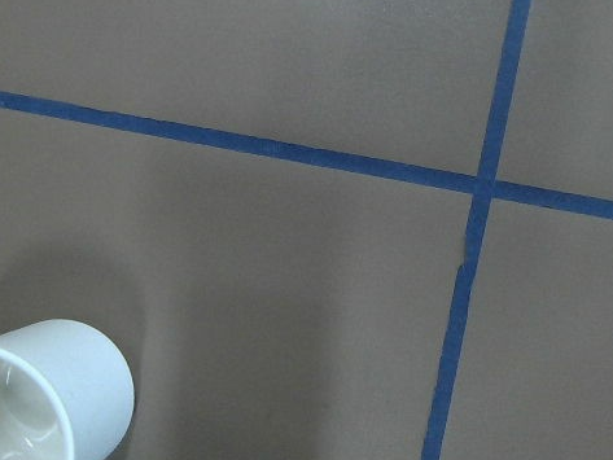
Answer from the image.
Question: Say which is nearer to the lens: the spot at [49, 388] or the spot at [472, 350].
Answer: spot at [49, 388]

Question: Would you say the spot at [511, 443] sits under 6 inches away from the camera?
Answer: no

Question: What's the range from the camera to the spot at [428, 350], in inches? Digits only.
Answer: 13.4

